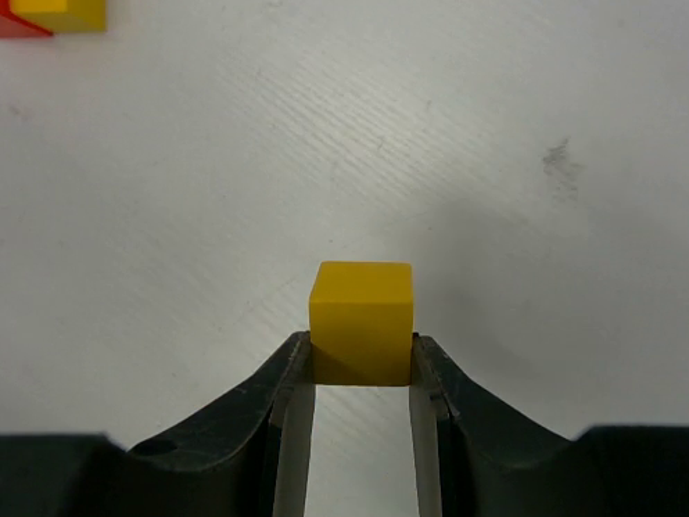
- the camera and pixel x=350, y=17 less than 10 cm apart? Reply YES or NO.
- NO
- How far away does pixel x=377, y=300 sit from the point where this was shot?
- 13.1 cm
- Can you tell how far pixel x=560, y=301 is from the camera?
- 21.6 cm
